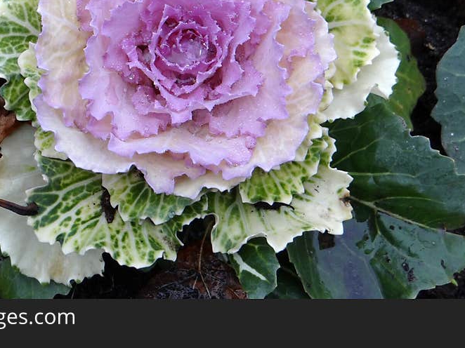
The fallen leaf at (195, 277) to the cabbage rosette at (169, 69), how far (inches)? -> approx. 8.7 inches
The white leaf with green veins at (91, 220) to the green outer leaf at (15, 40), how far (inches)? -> approx. 4.8 inches
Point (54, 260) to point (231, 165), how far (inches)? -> approx. 6.5 inches
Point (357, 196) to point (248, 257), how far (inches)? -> approx. 3.7 inches
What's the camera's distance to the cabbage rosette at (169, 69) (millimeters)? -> approx. 606 millimeters
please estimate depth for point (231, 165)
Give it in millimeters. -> approx. 604 millimeters
